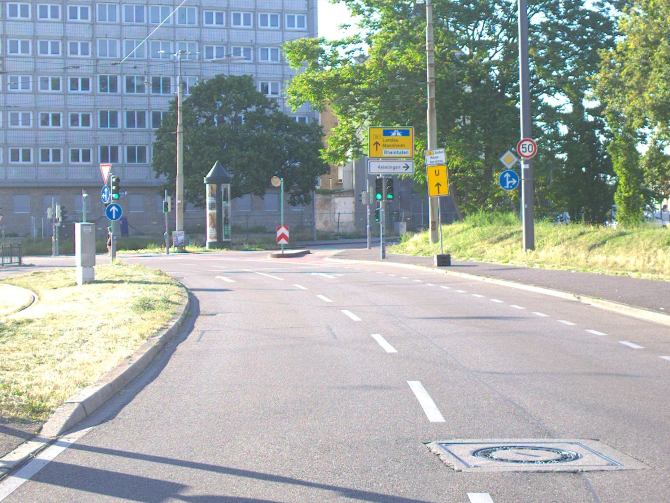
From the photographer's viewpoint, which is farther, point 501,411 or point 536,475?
point 501,411

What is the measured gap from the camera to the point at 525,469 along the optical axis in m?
9.73

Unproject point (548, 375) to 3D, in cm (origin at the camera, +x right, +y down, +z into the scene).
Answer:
(213, 122, 1533)

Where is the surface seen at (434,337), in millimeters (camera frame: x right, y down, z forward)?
(1290, 1113, 19961)

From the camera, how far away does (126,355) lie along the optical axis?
16637 millimetres

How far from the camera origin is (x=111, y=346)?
18.8m

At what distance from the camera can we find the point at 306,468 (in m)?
9.72

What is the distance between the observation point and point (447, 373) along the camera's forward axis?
1555 cm

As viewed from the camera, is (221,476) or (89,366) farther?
(89,366)

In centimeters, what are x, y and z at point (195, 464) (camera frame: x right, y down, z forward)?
(-89, 135, 982)

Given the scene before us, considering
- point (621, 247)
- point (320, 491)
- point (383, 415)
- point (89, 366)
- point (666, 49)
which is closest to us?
point (320, 491)

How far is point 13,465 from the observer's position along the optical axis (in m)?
9.81

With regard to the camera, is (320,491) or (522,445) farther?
(522,445)

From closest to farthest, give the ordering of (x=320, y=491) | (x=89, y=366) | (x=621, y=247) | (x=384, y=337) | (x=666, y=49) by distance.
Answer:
1. (x=320, y=491)
2. (x=89, y=366)
3. (x=384, y=337)
4. (x=621, y=247)
5. (x=666, y=49)

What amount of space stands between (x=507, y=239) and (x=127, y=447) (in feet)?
141

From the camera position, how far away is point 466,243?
54.5 metres

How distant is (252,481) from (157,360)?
23.8 ft

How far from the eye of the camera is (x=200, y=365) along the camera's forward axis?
1679 centimetres

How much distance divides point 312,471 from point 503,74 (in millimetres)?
68158

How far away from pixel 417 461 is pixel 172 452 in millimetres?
1665

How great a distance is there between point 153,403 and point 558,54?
6583 centimetres

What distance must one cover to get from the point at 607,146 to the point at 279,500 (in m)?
68.7

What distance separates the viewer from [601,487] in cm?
902
